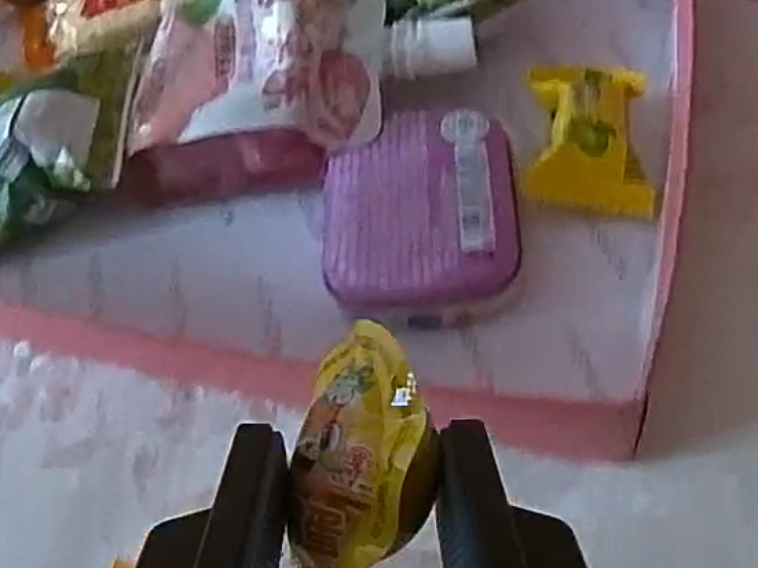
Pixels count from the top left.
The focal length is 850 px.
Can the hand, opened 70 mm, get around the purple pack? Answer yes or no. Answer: Yes.
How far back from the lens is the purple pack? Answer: Roughly 200 mm.
